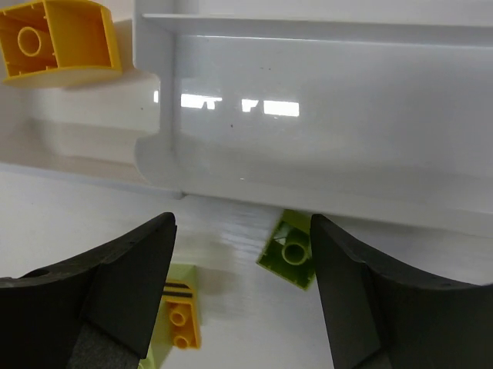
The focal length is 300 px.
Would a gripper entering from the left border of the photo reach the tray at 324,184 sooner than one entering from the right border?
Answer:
no
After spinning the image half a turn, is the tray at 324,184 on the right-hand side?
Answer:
no
